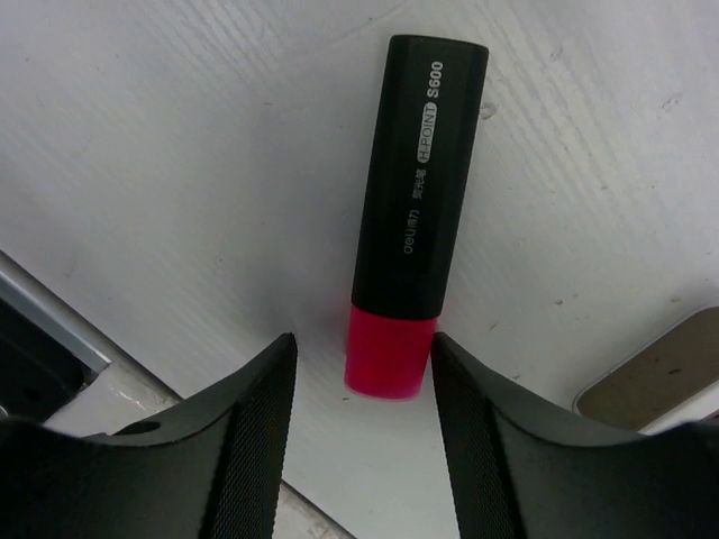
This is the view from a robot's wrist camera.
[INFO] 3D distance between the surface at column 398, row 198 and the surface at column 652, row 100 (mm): 69
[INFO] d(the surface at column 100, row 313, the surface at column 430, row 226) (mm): 118
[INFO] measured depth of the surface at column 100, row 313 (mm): 151
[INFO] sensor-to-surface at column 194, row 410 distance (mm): 81
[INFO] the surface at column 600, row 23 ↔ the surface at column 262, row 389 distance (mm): 116
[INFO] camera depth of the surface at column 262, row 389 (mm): 97
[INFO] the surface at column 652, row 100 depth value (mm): 111
